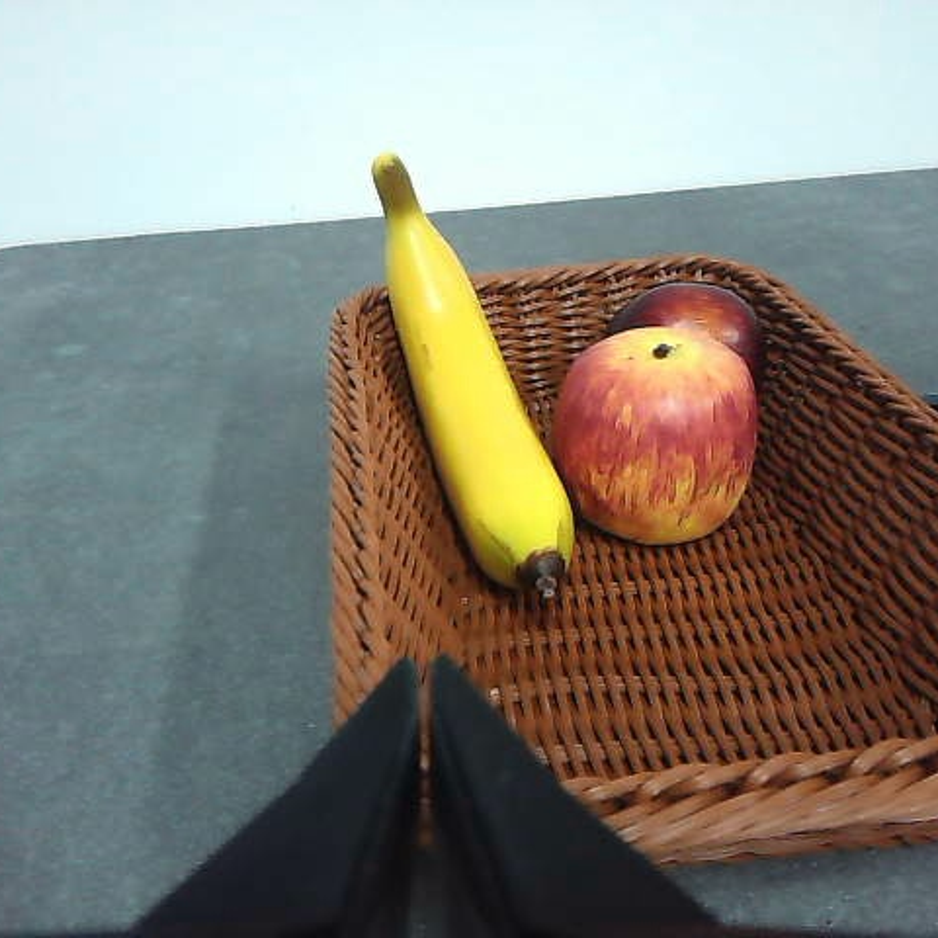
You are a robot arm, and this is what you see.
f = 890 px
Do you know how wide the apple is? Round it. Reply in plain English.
The width of the apple is 7 cm.
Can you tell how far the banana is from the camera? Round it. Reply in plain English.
The banana has a depth from the camera of 33 cm.
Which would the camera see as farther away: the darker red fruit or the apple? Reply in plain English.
Seen from the camera, of the darker red fruit and the apple the further one is the darker red fruit.
